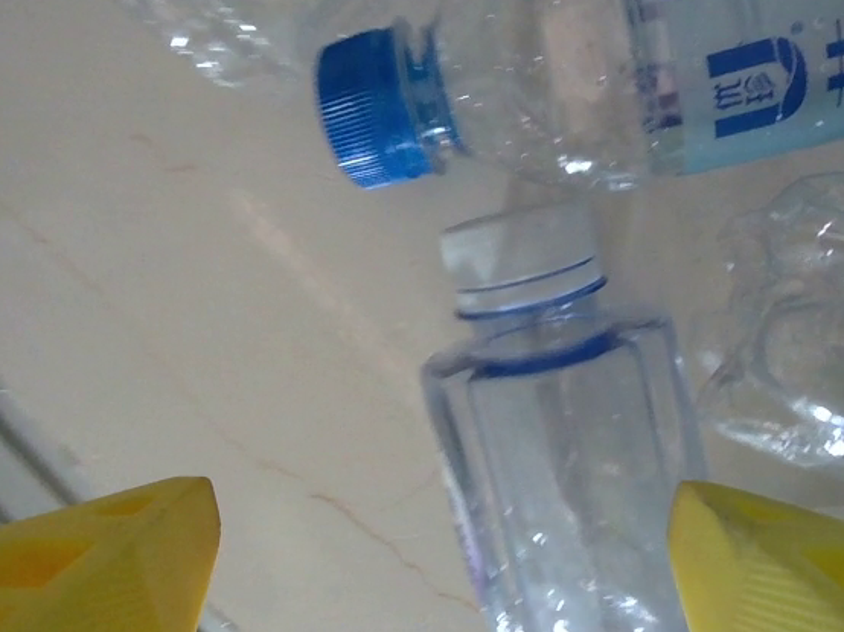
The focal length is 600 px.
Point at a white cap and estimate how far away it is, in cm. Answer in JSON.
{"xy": [532, 256], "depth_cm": 12.4}
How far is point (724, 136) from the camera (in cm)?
9.7
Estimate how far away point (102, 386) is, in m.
0.192
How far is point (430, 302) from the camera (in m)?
0.164
